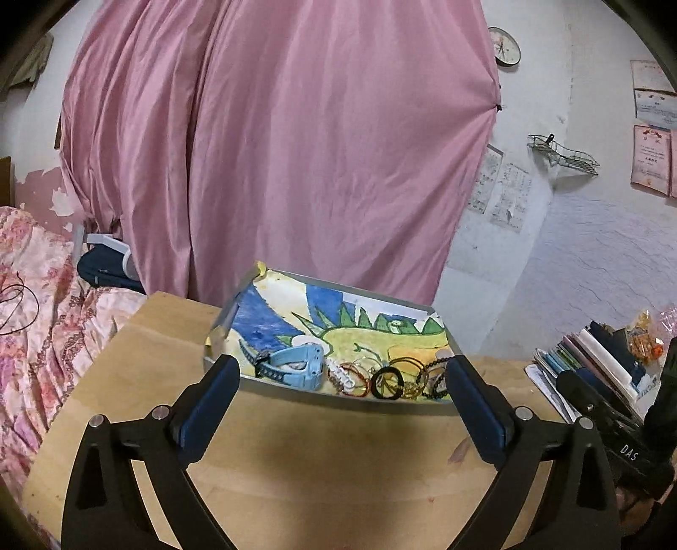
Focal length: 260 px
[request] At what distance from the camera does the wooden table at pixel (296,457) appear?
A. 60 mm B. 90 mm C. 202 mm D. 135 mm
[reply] C
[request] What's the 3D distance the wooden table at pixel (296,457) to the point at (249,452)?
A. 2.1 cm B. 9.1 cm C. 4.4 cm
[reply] C
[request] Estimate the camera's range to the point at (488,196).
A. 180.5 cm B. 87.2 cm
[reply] B
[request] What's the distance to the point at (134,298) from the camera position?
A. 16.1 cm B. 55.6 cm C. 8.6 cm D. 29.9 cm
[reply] B
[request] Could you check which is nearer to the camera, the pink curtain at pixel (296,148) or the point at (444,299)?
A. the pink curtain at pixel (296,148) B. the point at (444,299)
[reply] A
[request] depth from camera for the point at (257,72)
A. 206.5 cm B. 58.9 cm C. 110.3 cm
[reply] B
